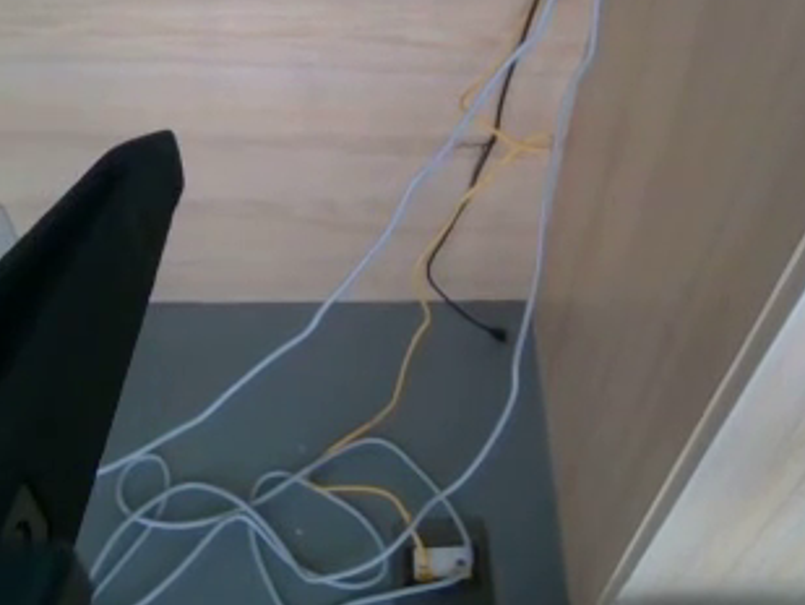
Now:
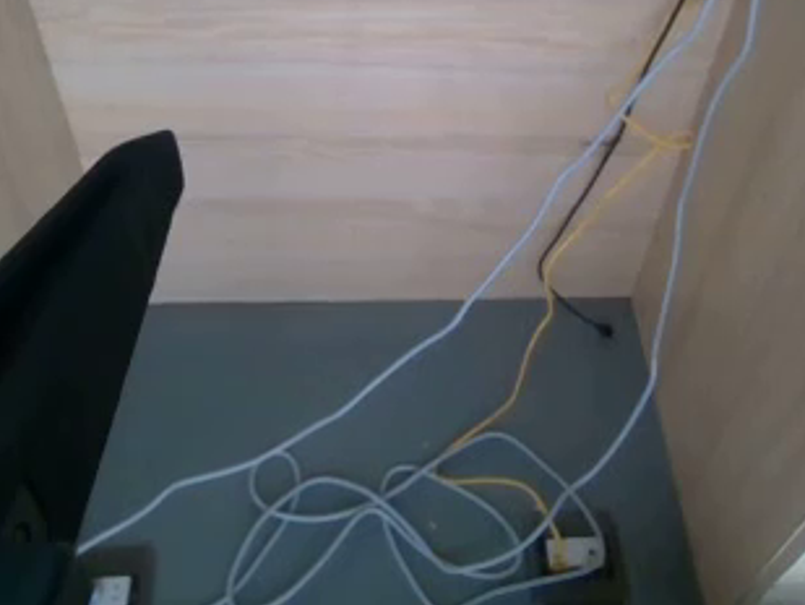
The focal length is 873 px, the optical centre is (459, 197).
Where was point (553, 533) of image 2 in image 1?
[416, 542]
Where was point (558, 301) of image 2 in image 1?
[445, 304]
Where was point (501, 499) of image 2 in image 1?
[371, 507]
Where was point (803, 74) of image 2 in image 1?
[638, 76]
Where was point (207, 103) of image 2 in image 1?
[66, 102]
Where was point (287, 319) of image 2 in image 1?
[175, 320]
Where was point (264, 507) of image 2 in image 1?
[128, 512]
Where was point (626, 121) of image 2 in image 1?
[499, 122]
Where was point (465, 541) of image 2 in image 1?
[330, 549]
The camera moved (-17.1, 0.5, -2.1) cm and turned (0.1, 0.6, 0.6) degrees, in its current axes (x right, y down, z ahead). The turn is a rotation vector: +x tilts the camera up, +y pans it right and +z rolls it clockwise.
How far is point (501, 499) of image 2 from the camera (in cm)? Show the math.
Same point in image 1: (371, 507)
Lens distortion: small
Corrected for the turn = (371, 507) rotated by (-0.1, -0.6, -0.6) degrees = (365, 510)
Parallax in x = 365 - 501 = -136 px
Pixels from centre = 365 - 459 = -94 px
Depth = (focal length · move right - pixels from centre · move ahead) / parallax = (873 · (-17.1) - (-94) · (-2.1)) / (-136) = (-14928.3 - 197.4) / (-136) = -15125.7 / (-136) = 111.2 cm
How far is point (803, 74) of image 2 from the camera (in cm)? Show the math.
Same point in image 1: (638, 76)
Lens distortion: small
Corrected for the turn = (638, 76) rotated by (-0.1, -0.6, -0.6) degrees = (627, 76)
Parallax in x = 627 - 803 = -176 px
Pixels from centre = 627 - 459 = 168 px
Depth = (focal length · move right - pixels from centre · move ahead) / parallax = (873 · (-17.1) - 168 · (-2.1)) / (-176) = (-14928.3 - (-352.8)) / (-176) = -14575.5 / (-176) = 82.8 cm
